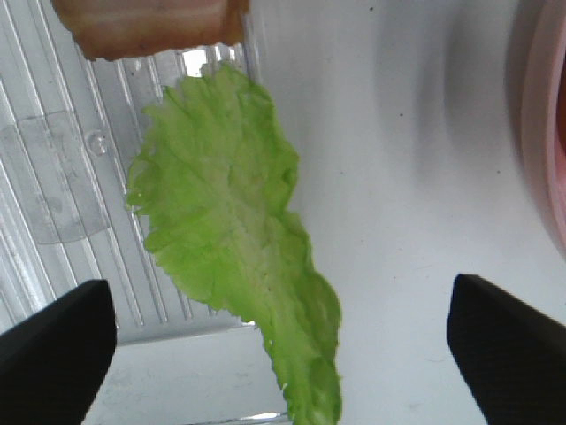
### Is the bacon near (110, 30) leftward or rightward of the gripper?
left

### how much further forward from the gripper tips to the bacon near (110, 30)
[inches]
2.0 inches

